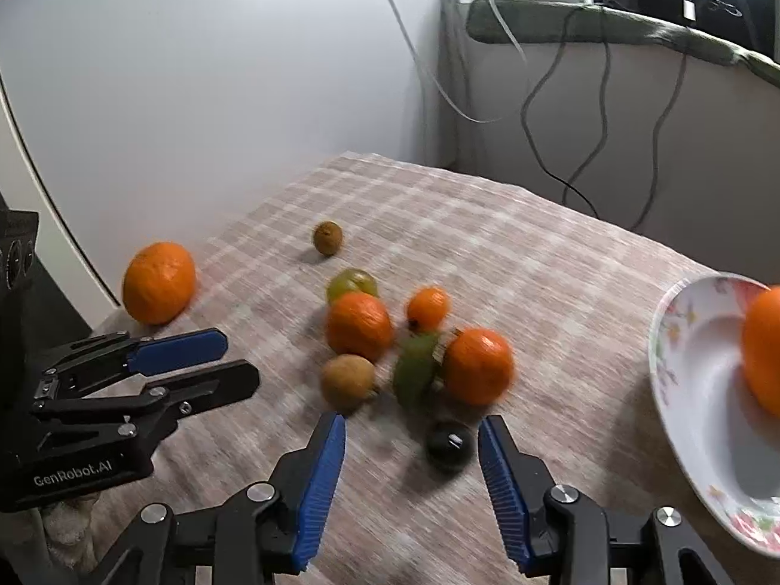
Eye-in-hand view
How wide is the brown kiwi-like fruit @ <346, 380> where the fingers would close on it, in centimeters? 3.0 cm.
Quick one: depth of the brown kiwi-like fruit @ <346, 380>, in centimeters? 18.0 cm.
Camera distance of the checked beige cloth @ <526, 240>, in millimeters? 267 mm.
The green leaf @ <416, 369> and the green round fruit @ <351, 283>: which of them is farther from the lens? The green round fruit.
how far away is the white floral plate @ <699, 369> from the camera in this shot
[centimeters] 16.1 cm.
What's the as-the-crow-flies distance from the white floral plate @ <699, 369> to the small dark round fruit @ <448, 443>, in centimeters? 15.1 cm.
